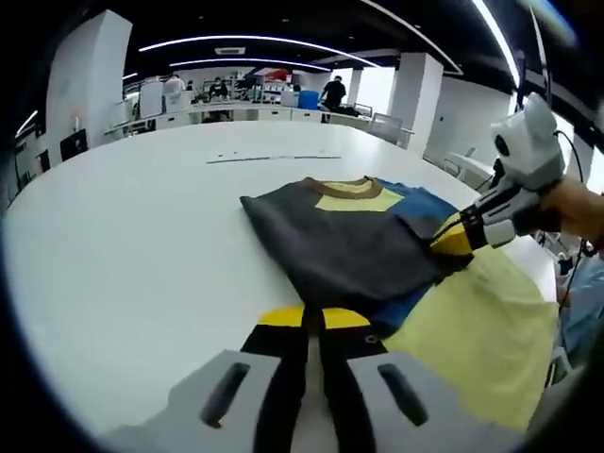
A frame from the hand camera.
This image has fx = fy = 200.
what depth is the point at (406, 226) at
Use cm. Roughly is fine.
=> 22 cm
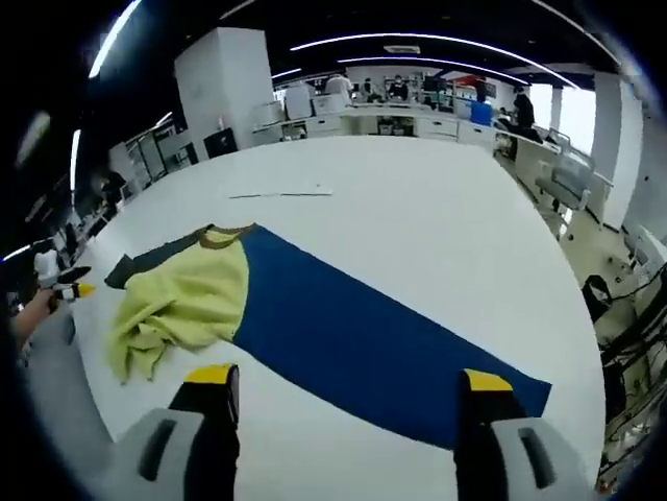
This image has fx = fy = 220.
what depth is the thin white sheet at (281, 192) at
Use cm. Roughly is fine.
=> 45 cm
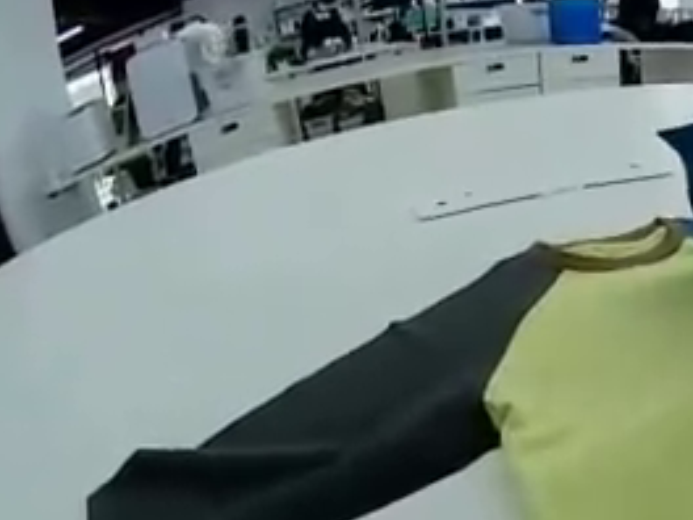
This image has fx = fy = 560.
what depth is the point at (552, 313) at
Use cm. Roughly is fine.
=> 35 cm
